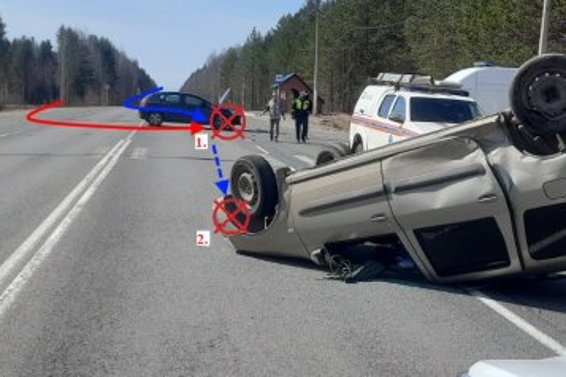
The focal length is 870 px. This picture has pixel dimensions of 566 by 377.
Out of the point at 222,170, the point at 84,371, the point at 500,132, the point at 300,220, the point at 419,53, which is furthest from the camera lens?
the point at 419,53

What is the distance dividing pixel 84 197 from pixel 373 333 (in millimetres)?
9771

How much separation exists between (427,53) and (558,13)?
2173 centimetres

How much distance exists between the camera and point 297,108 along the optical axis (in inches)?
1271

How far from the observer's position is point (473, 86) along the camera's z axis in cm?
2664

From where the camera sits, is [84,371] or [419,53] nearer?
[84,371]

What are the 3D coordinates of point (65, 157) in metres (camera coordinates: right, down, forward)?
(-6.19, -0.88, 24.81)

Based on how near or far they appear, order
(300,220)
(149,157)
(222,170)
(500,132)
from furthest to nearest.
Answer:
(149,157)
(222,170)
(300,220)
(500,132)

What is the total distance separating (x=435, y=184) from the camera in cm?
793

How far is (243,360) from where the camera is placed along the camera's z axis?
614 centimetres

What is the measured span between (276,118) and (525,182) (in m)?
26.7

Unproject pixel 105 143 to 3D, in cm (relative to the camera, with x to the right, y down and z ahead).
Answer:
(-649, -165, 3186)

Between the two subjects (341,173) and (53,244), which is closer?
(341,173)

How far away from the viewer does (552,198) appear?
24.3 feet

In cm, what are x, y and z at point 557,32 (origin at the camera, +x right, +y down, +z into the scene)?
(1281, -730, 4111)

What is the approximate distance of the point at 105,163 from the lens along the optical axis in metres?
23.0

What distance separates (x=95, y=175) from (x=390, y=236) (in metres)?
12.6

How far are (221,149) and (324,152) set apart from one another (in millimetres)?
17939

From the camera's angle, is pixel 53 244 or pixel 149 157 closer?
pixel 53 244

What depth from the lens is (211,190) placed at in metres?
17.1

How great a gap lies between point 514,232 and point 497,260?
0.39 m

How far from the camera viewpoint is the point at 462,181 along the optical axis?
7778mm

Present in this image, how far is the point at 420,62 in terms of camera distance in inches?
2491
